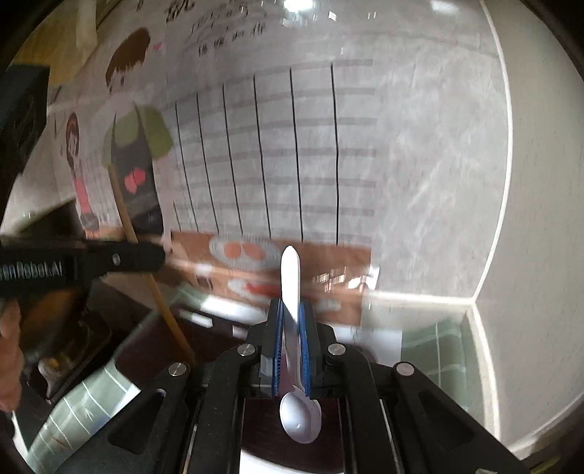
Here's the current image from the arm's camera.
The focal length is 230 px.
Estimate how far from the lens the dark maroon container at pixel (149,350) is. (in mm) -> Approximately 243 mm.
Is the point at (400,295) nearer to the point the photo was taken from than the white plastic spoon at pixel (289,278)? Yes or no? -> No.
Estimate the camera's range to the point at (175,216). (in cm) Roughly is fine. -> Approximately 32 cm.
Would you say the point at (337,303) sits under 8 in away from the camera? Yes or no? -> No.
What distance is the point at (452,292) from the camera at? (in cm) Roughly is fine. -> Approximately 22 cm.
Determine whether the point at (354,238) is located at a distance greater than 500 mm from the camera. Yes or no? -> No.
